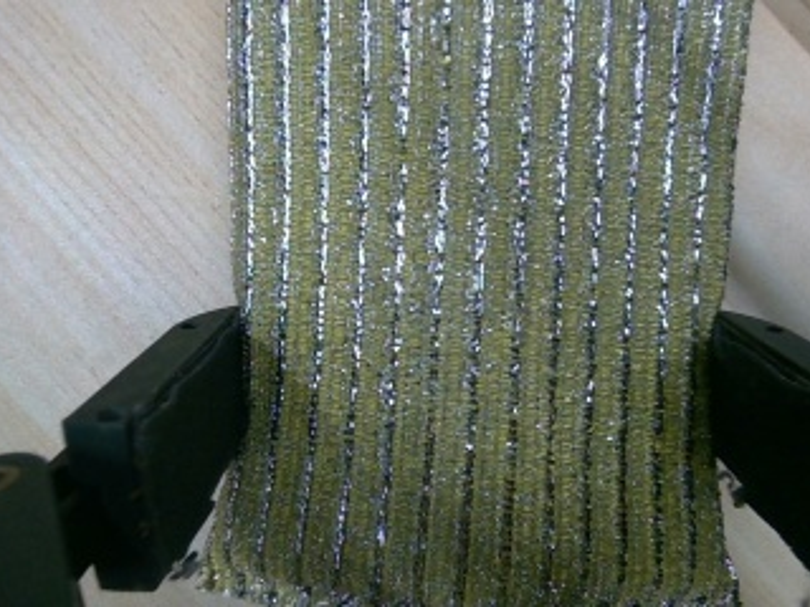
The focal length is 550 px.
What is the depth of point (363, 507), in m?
0.08
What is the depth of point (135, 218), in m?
0.10
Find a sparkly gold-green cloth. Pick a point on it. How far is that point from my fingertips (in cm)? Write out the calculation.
Where the fingertips would meet: pixel (467, 335), depth: about 11.2 cm
Sparkly gold-green cloth: pixel (482, 145), depth: about 8.1 cm
Ahead = object depth - fingertip depth = 8.1 - 11.2 = -3.1 cm
Right of the fingertips: about 0.0 cm
Down from the fingertips: about -3.0 cm
Total distance = sqrt(ahead^2 + right^2 + down^2) = sqrt((-3.1)^2 + 0.0^2 + (-3.0)^2) = 4.3 cm
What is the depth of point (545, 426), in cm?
8.2
